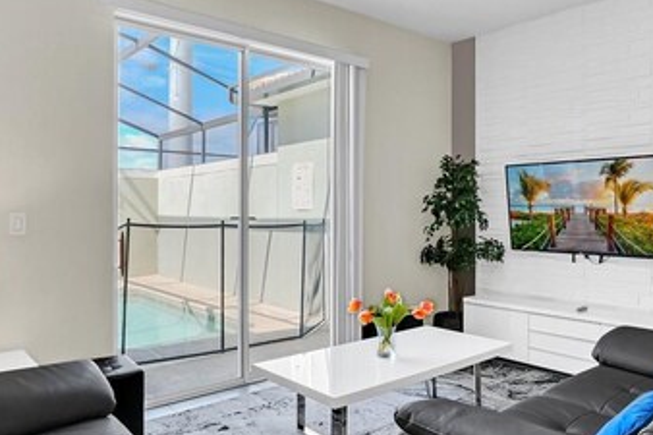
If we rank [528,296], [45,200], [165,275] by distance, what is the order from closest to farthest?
[45,200] → [165,275] → [528,296]

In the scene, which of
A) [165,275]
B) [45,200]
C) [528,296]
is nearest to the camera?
[45,200]

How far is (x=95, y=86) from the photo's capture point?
10.9 ft

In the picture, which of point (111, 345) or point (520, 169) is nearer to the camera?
point (111, 345)

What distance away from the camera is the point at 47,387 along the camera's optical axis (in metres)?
2.13

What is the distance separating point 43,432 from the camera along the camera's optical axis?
2096 millimetres

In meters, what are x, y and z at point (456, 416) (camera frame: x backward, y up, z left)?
(-1.71, -0.61, -0.40)

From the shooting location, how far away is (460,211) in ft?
15.8

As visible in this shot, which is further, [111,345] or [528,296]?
[528,296]

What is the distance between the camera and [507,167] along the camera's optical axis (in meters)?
4.70

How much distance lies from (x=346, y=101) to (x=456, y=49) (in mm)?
1495

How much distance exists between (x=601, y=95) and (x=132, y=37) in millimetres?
3384

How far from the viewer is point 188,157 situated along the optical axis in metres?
3.92

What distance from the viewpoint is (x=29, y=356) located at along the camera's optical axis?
3.03 meters

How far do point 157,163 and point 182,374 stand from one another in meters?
1.45

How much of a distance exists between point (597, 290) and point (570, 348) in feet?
1.96

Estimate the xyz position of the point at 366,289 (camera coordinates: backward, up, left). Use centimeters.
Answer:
(-469, -59, -34)

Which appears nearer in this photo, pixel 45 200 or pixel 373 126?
pixel 45 200

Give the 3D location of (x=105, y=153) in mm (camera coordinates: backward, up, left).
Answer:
(-3372, 375, 1276)

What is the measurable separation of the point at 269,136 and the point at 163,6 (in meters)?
1.17

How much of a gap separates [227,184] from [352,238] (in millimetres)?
1137

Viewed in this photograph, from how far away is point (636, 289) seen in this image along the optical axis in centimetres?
400

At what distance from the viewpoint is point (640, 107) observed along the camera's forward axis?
12.9 feet
